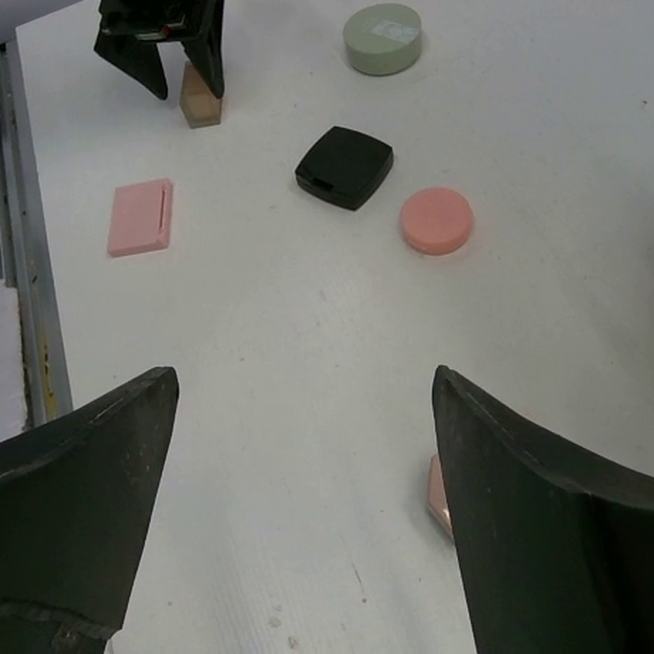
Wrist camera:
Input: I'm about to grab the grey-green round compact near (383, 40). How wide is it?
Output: approximately 7.5 cm
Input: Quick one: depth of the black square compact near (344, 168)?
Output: approximately 46.6 cm
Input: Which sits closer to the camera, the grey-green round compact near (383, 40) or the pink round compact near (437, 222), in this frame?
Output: the pink round compact
